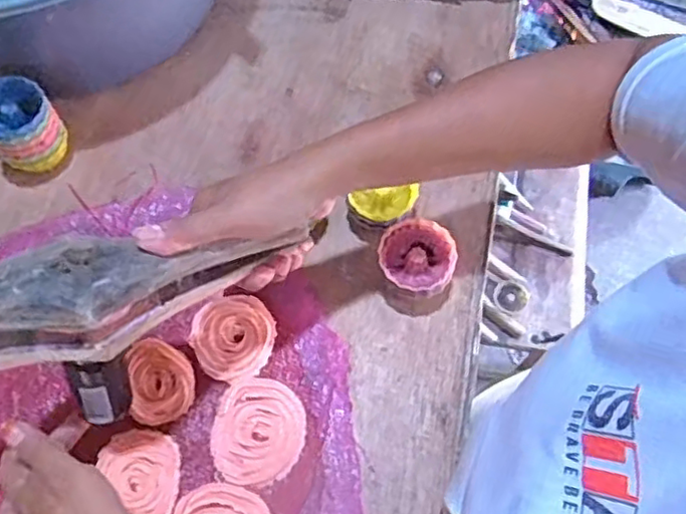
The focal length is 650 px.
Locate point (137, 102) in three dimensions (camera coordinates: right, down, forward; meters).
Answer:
(-0.212, -0.158, 0.666)

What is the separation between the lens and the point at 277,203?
405mm

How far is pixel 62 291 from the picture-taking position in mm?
364

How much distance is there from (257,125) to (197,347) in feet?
0.761

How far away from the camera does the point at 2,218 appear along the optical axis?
60.2 cm

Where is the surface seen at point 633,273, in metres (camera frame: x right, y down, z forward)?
(0.668, 0.038, 1.490)

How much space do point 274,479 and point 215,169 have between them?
295mm

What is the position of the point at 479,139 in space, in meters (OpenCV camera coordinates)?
(0.090, -0.078, 0.428)

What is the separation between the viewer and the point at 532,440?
342mm

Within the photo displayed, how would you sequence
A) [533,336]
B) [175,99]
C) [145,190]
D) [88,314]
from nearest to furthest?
[88,314], [145,190], [175,99], [533,336]

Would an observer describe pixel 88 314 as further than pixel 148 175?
No

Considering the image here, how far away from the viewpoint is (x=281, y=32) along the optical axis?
0.676m

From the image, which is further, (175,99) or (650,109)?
(175,99)

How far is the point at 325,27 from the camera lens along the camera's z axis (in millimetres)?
682

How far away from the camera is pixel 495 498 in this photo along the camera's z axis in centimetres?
34.7

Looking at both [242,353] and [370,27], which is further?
[370,27]

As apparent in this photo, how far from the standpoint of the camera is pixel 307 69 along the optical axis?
65.4 cm

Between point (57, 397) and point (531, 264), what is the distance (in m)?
0.876

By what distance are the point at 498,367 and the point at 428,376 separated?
3.032 ft

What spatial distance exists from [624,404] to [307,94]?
45.0cm

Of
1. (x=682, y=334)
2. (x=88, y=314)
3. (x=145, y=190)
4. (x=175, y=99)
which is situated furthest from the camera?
(x=175, y=99)

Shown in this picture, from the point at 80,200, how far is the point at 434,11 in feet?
1.329

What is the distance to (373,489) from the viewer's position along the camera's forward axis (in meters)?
0.498
